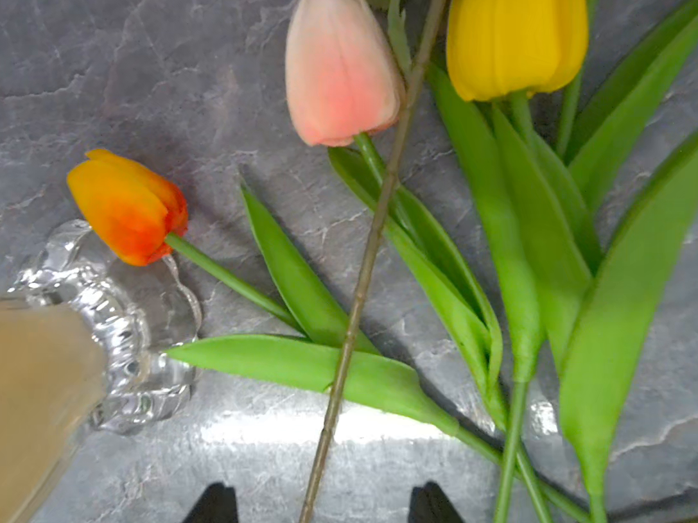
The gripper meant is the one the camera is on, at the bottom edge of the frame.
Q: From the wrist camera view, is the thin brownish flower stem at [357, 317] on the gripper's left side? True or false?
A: False.
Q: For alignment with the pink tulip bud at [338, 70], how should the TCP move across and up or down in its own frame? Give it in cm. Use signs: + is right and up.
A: [0.4, 7.9]
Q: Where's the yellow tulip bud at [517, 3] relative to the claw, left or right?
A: right
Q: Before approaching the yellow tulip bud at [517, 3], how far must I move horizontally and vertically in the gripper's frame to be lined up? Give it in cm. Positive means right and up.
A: [4.8, 9.4]
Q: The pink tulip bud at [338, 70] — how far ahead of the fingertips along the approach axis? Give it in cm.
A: 7.3
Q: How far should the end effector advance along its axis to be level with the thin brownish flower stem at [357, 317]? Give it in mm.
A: 61
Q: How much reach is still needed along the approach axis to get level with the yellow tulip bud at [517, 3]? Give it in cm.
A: 6.1
